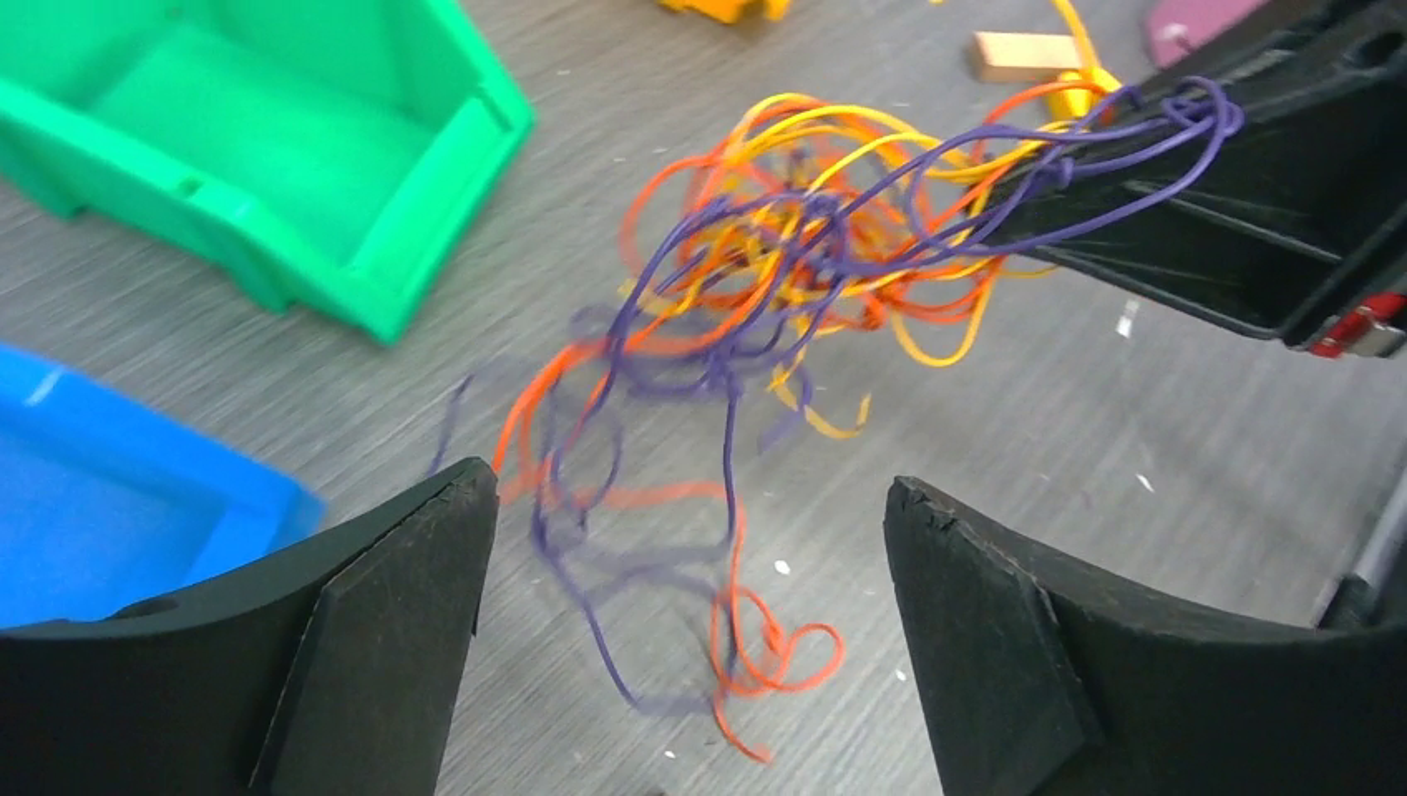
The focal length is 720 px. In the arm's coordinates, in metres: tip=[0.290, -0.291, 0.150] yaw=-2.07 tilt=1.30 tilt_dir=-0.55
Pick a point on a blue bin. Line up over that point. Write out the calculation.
Blue bin: pixel (138, 509)
Going straight down, the gripper lands at: (627, 593)
Gap right in the image ≈ -0.171 m
Gap up in the image ≈ 0.022 m
Image right, in the arm's axes = (cos(yaw), sin(yaw)) = (cos(-2.07), sin(-2.07)) = (-0.479, -0.878)
Image up, in the arm's axes = (-sin(yaw), cos(yaw)) = (0.878, -0.479)
Move = gap right * image right + gap up * image up = -0.171 * (-0.479, -0.878) + 0.022 * (0.878, -0.479) = (0.101, 0.140) m
Target = tip + move = (0.290, -0.291) + (0.101, 0.140) = (0.391, -0.151) m
Distance to move = sqrt(0.101^2 + 0.140^2) = 0.173 m
Lined up before the move (within 0.02 m)? 0.173 >= 0.02, so no
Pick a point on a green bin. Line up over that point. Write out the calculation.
Green bin: pixel (291, 131)
Going straight down, the gripper lands at: (627, 593)
Gap right in the image ≈ -0.157 m
Gap up in the image ≈ 0.189 m
Image right, in the arm's axes = (cos(yaw), sin(yaw)) = (cos(-2.07), sin(-2.07)) = (-0.479, -0.878)
Image up, in the arm's axes = (-sin(yaw), cos(yaw)) = (0.878, -0.479)
Move = gap right * image right + gap up * image up = -0.157 * (-0.479, -0.878) + 0.189 * (0.878, -0.479) = (0.241, 0.047) m
Target = tip + move = (0.290, -0.291) + (0.241, 0.047) = (0.531, -0.244) m
Distance to move = sqrt(0.241^2 + 0.047^2) = 0.246 m
Lined up before the move (within 0.02 m)? 0.246 >= 0.02, so no
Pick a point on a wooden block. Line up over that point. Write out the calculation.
Wooden block: pixel (1012, 57)
Going straight down, the gripper lands at: (627, 593)
Gap right in the image ≈ 0.206 m
Gap up in the image ≈ 0.304 m
Image right, in the arm's axes = (cos(yaw), sin(yaw)) = (cos(-2.07), sin(-2.07)) = (-0.479, -0.878)
Image up, in the arm's axes = (-sin(yaw), cos(yaw)) = (0.878, -0.479)
Move = gap right * image right + gap up * image up = 0.206 * (-0.479, -0.878) + 0.304 * (0.878, -0.479) = (0.168, -0.326) m
Target = tip + move = (0.290, -0.291) + (0.168, -0.326) = (0.458, -0.617) m
Distance to move = sqrt(0.168^2 + (-0.326)^2) = 0.367 m
Lined up before the move (within 0.02 m)? 0.367 >= 0.02, so no
